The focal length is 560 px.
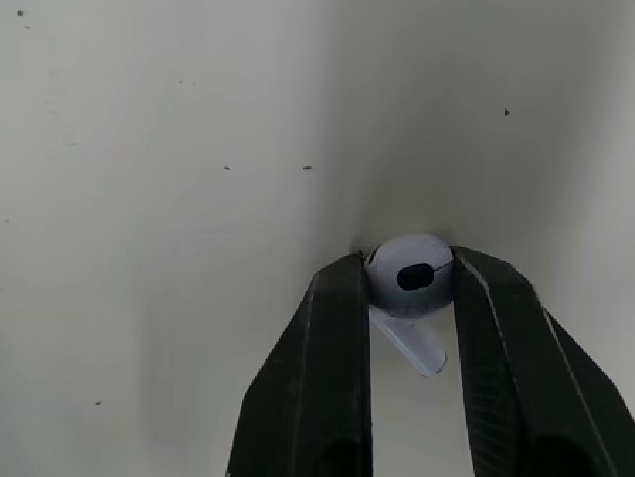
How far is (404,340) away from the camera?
10.0cm

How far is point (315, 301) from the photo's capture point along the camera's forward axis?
0.08m

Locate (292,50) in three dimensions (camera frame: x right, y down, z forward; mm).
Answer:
(-4, -29, 84)

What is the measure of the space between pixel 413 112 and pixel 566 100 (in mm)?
26

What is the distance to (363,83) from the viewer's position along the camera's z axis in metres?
0.09

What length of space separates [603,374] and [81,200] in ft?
0.27

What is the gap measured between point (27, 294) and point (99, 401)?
0.03 meters

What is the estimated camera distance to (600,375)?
0.216ft

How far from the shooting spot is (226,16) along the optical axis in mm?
81

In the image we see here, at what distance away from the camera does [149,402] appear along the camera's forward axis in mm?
115

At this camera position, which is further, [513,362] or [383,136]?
[383,136]

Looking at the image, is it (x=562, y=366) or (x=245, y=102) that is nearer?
(x=562, y=366)

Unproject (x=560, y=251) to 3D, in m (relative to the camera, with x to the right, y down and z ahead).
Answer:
(0.047, 0.003, 0.103)

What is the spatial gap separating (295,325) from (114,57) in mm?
48

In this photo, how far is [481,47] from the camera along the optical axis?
8.4 cm

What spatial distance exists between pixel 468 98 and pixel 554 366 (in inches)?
1.77

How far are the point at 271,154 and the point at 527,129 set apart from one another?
4.3 centimetres

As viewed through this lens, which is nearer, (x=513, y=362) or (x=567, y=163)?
(x=513, y=362)

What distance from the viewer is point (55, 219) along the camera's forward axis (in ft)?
0.31

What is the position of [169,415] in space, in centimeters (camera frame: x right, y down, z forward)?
(-3.0, 3.6, 11.7)

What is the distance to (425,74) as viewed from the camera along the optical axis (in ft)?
0.28
